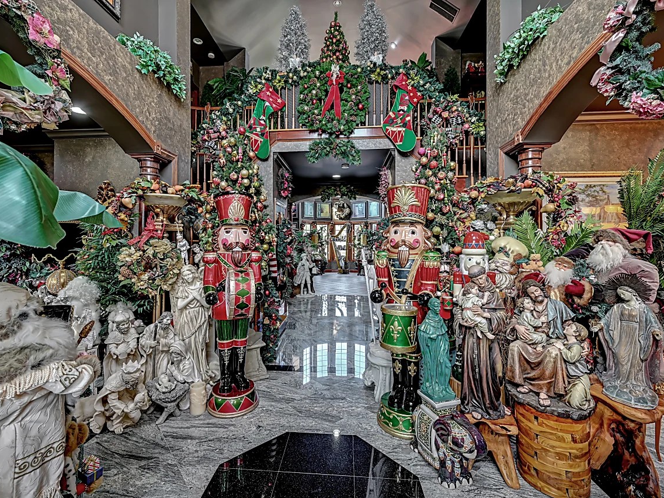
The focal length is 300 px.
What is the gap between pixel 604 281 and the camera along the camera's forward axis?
6.77 ft

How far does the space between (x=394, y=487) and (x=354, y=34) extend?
10272 mm

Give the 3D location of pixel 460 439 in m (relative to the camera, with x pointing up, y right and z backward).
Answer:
(-1.19, 0.79, -1.93)

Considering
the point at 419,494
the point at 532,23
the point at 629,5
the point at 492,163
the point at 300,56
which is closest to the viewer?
the point at 419,494

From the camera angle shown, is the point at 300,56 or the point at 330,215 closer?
the point at 300,56

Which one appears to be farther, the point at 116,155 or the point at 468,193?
the point at 116,155

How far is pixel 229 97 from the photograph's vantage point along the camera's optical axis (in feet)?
18.2

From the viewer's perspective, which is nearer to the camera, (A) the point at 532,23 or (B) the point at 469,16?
(A) the point at 532,23

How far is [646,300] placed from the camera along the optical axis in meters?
1.95

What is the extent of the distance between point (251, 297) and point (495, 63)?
15.2 ft

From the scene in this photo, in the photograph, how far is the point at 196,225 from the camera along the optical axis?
3590 millimetres

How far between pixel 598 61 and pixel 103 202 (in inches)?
197

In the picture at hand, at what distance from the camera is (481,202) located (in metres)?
3.57

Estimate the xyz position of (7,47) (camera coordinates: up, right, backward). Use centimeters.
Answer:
(157, -254, -228)

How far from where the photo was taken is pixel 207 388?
2.96 meters

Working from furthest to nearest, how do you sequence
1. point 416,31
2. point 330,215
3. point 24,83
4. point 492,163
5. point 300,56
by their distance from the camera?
point 330,215, point 416,31, point 300,56, point 492,163, point 24,83

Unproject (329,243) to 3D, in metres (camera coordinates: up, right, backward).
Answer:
(0.24, -0.17, -14.20)

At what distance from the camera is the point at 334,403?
118 inches

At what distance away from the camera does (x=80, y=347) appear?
2.56 meters

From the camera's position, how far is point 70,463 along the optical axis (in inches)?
60.5

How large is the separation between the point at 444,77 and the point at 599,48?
197 inches

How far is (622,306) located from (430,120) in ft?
13.1

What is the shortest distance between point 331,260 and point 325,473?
1239cm
